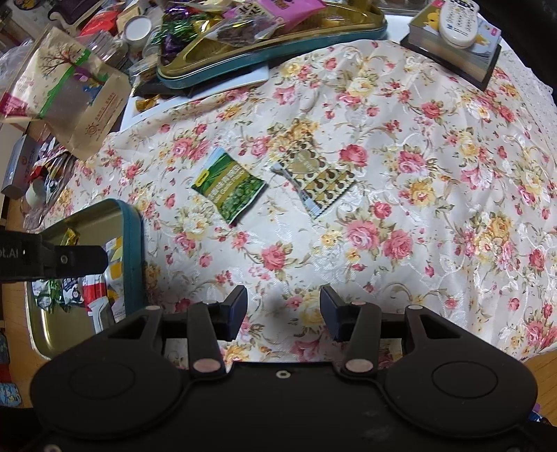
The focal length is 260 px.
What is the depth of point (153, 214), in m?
0.274
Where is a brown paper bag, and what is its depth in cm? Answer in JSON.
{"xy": [87, 101], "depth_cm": 27.2}
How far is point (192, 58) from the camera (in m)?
0.242
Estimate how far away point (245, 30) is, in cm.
21.4
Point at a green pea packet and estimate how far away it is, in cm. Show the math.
Location: (229, 185)
Edges: (212, 203), (241, 166)
Apparent span = sqrt((241 - 212)^2 + (203 - 166)^2) = 47 px
Physical span: about 4.6 cm
Distance = focal length * physical span / apparent span = 260 * 4.6 / 47 = 25.4 cm
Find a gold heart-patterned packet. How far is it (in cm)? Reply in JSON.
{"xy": [315, 177], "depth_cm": 21.9}
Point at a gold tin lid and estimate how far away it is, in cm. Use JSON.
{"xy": [134, 222], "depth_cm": 25.6}
